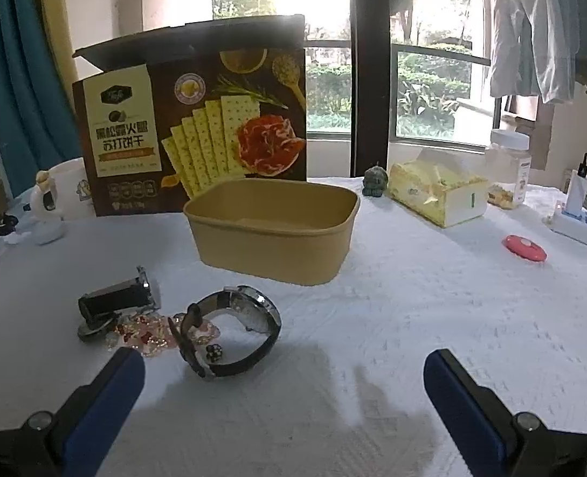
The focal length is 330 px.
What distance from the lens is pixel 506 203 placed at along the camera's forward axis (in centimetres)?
42.1

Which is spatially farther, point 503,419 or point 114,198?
point 114,198

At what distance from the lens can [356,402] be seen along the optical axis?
17.8 centimetres

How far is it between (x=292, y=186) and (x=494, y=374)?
0.907 ft

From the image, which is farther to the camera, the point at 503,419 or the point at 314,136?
the point at 314,136

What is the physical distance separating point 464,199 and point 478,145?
6.655 feet

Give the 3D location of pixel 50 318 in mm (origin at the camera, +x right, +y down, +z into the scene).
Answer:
(-226, 73, 240)

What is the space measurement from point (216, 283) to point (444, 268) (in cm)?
21.9

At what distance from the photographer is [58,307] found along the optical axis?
0.255 meters

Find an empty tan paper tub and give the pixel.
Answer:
[271, 228]

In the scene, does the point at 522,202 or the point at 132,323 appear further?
the point at 522,202

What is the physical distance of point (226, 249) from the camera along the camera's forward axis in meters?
0.299

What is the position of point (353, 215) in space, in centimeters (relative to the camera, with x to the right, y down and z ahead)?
(5.2, -2.0, 28.3)

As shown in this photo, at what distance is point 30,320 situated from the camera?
235mm

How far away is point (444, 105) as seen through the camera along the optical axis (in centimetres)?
194.5

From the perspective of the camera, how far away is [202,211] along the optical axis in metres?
0.342

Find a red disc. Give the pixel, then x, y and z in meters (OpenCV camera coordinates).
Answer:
[523, 248], at (0.259, 0.009, 0.306)

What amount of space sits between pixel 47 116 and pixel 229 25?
1.502 ft

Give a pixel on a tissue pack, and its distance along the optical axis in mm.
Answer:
[439, 195], 374 mm

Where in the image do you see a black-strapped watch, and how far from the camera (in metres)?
[232,331], 0.237 metres

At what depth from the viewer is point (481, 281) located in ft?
0.901
